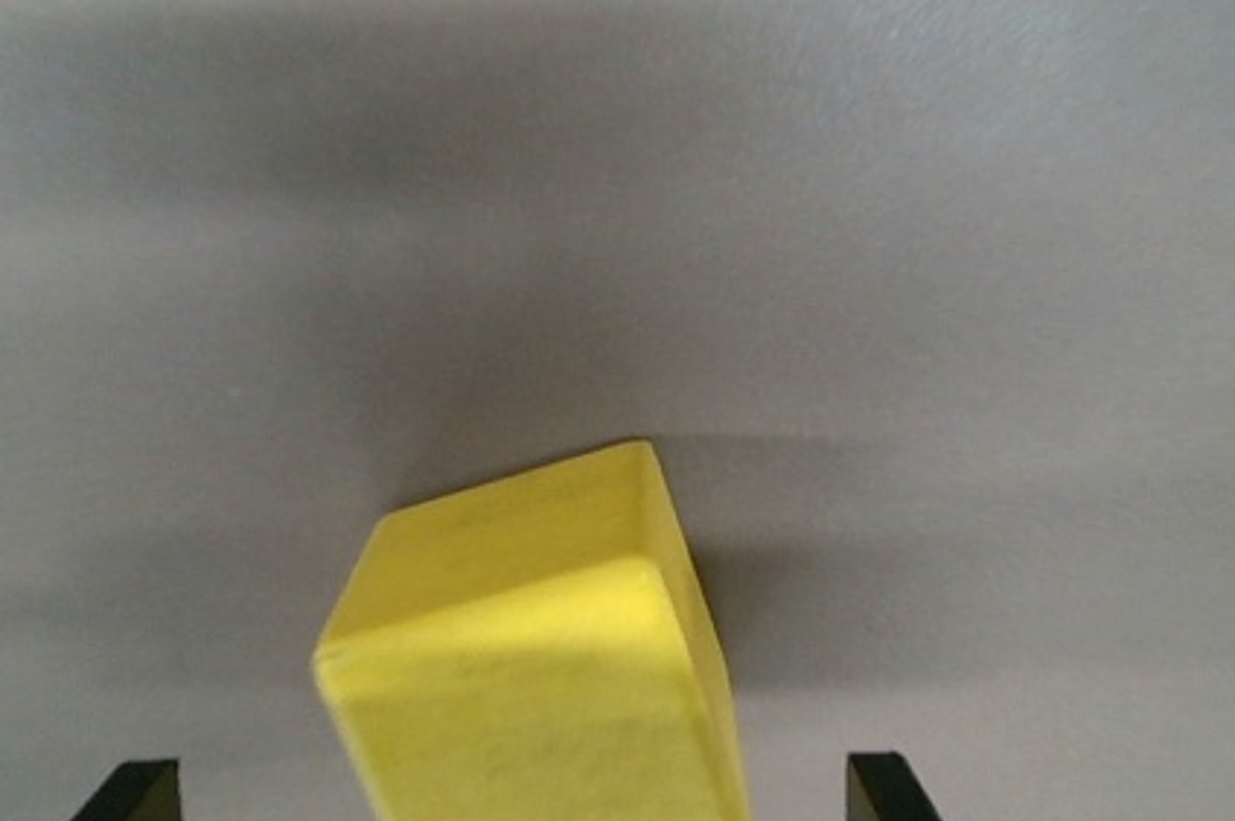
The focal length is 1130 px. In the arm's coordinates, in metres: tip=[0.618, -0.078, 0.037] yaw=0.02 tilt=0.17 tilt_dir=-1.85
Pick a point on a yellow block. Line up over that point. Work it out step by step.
Yellow block: pixel (540, 726)
Where the gripper would land: (515, 775)
Gap right in the picture ≈ 0.004 m
Gap up in the picture ≈ 0.013 m
Picture right, in the arm's axes = (cos(yaw), sin(yaw)) = (cos(0.02), sin(0.02)) = (1.000, 0.020)
Picture up, in the arm's axes = (-sin(yaw), cos(yaw)) = (-0.020, 1.000)
Move = gap right * picture right + gap up * picture up = 0.004 * (1.000, 0.020) + 0.013 * (-0.020, 1.000) = (0.004, 0.013) m
Target = tip + move = (0.618, -0.078) + (0.004, 0.013) = (0.622, -0.065) m
Length of the move = sqrt(0.004^2 + 0.013^2) = 0.014 m
Already lined up (within 0.02 m)? 0.014 < 0.02, so yes
